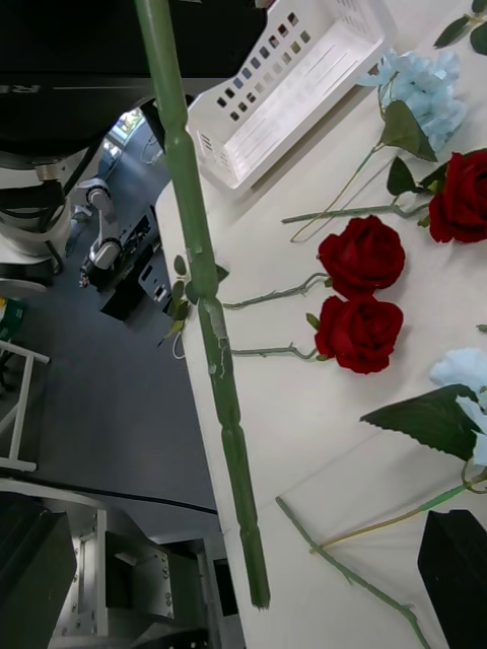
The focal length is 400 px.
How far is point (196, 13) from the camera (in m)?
0.110
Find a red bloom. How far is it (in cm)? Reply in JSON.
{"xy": [364, 335], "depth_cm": 38.9}
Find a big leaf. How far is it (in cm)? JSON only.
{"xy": [438, 420], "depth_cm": 27.8}
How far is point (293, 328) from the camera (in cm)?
53.7
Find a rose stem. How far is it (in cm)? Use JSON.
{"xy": [315, 278], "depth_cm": 54.7}
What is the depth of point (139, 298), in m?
2.659
